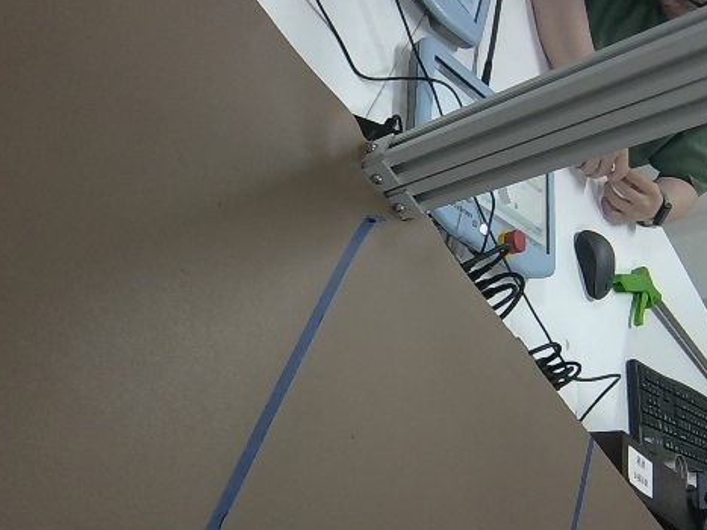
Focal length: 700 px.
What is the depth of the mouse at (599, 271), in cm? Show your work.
Actual size ≈ 10.1 cm
Opposite edges: (589, 231), (605, 294)
Size in the image = sqrt((605 - 589)^2 + (294 - 231)^2) = 65 px
Depth = focal length * actual size / size in the image = 700 * 10.1 / 65 = 108.8 cm
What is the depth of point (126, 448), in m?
0.38
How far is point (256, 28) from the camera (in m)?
0.51
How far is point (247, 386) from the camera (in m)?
0.45
